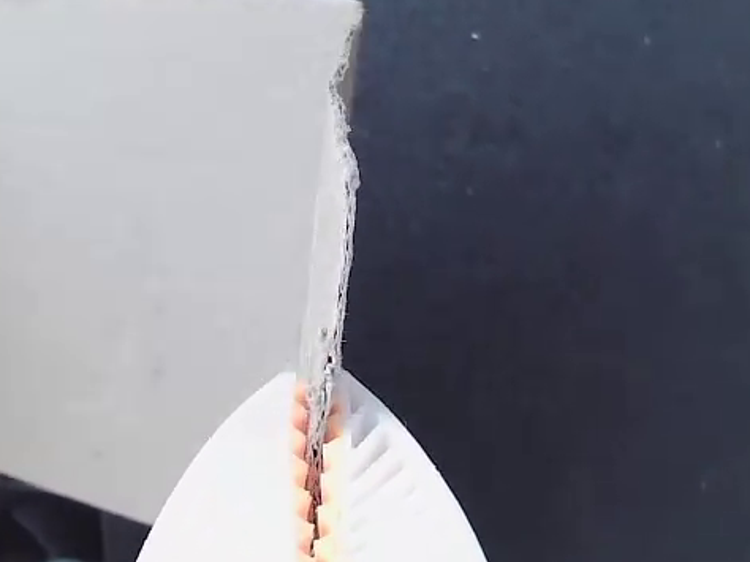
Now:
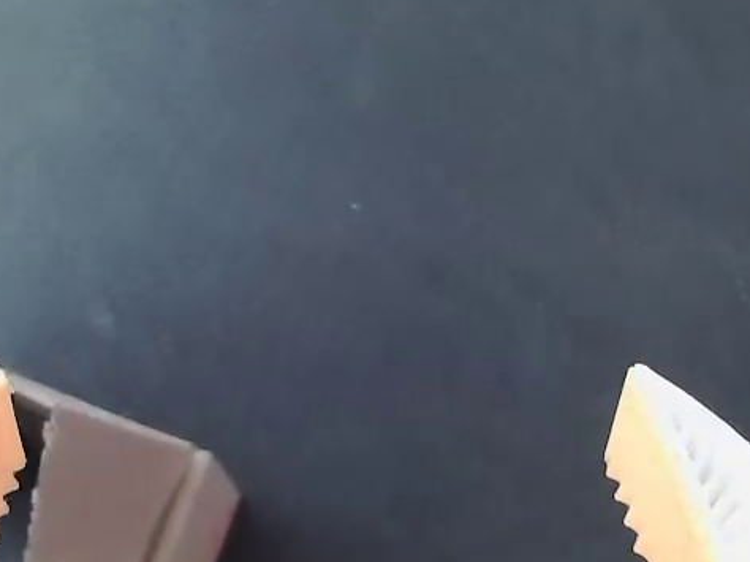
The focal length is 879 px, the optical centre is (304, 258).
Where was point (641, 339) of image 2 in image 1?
out of view
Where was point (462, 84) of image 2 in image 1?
out of view
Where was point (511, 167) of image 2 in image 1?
out of view
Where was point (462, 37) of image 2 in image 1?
out of view
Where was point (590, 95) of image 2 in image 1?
out of view
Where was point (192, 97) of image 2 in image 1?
out of view
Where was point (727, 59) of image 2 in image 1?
out of view
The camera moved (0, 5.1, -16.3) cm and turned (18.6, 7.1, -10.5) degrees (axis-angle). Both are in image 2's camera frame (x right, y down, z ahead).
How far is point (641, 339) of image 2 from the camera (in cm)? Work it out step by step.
In image 1: out of view, so can't triangulate
Depth ≈ 41.9 cm
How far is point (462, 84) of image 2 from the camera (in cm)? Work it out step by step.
In image 1: out of view, so can't triangulate
Depth ≈ 50.0 cm
